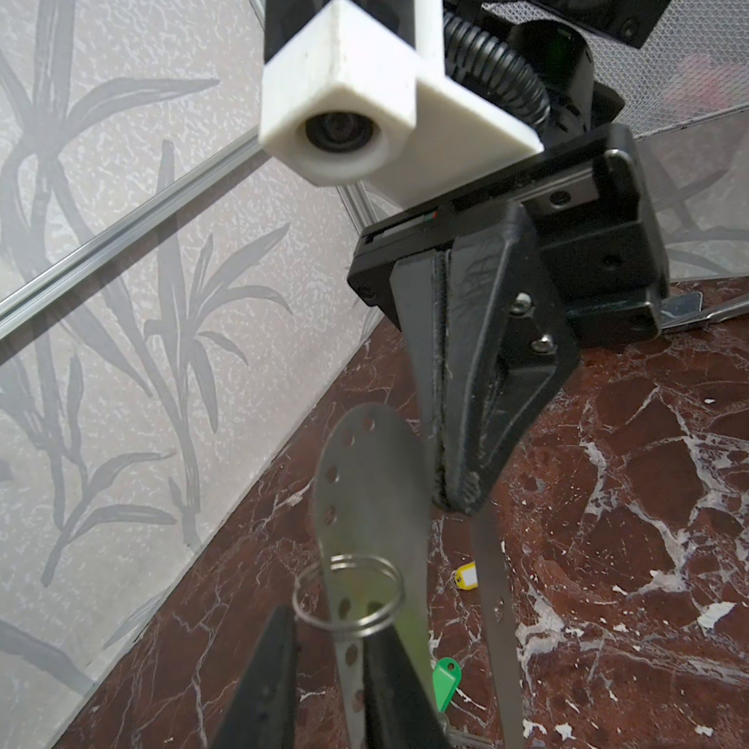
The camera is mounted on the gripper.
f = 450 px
<question>Should the TCP slide left or right to align with the green-tagged key?
A) right B) left</question>
<answer>A</answer>
<question>Would the green-tagged key remain out ahead of the end effector after it moves 22 cm forward?
A) No B) Yes</question>
<answer>A</answer>
<question>Which direction, up or down in its own view, must the hand go to point right at the green-tagged key?
A) down B) up</question>
<answer>A</answer>
